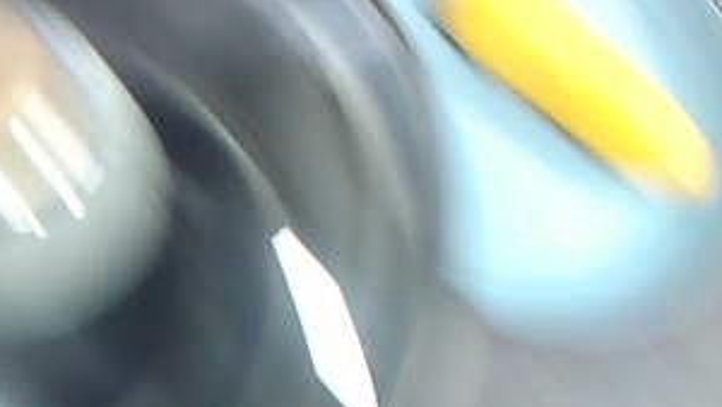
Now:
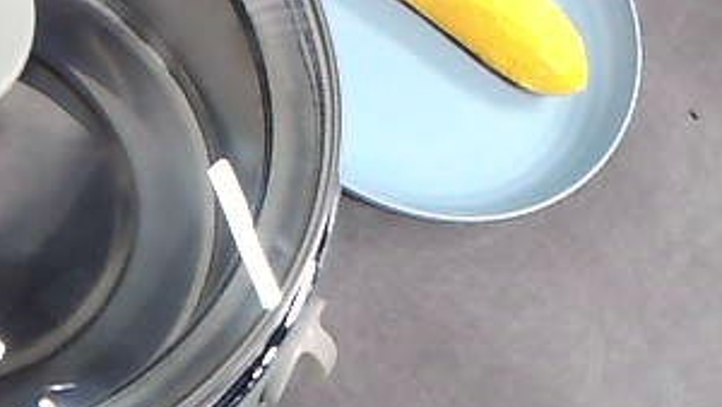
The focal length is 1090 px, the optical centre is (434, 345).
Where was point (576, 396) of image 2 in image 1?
out of view
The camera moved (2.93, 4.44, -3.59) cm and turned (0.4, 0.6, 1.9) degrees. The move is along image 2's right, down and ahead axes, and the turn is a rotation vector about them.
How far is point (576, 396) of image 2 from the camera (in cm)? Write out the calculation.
In image 1: out of view, so can't triangulate
Depth ≈ 48.0 cm
